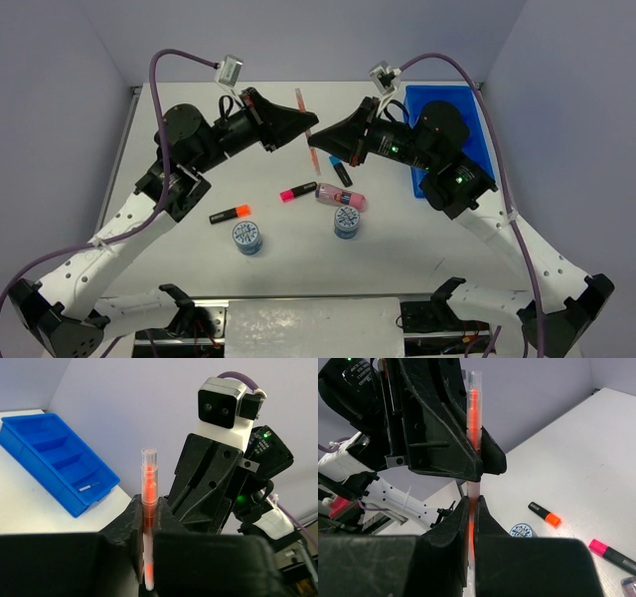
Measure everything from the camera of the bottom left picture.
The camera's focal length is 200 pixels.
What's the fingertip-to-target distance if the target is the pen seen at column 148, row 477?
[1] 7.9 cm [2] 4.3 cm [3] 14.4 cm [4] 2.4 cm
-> 2
